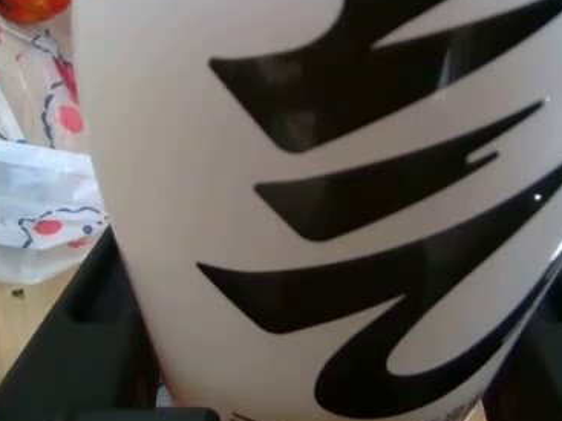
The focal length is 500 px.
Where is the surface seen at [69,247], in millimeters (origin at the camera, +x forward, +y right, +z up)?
(217, -91, -16)

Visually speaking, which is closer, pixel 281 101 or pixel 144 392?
pixel 281 101

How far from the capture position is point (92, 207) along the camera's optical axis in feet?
0.73

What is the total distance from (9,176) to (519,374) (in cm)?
19.5

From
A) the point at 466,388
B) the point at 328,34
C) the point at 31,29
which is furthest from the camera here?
the point at 31,29

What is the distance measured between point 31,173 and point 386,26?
197 mm

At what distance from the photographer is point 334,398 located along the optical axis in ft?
0.24

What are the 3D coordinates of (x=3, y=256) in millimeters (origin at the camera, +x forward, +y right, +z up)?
(191, -106, -17)

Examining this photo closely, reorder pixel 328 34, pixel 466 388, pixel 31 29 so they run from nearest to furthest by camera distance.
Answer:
pixel 328 34
pixel 466 388
pixel 31 29

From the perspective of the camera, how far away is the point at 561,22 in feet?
0.16

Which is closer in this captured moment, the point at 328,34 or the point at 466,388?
the point at 328,34

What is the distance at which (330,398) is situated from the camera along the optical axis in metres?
0.07

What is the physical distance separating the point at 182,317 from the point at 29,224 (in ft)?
0.53

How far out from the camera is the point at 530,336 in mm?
79

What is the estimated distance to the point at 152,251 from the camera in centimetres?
6.4

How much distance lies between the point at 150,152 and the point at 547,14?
4.2 cm

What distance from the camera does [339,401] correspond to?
0.07 m

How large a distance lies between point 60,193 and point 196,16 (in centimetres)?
18.7

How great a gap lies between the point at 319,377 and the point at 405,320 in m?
0.01

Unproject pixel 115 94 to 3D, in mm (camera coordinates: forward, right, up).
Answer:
(53, -18, 13)

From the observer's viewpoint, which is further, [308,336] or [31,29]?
[31,29]

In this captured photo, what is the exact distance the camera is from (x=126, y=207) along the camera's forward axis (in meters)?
0.06

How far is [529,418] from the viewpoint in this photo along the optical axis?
0.08m
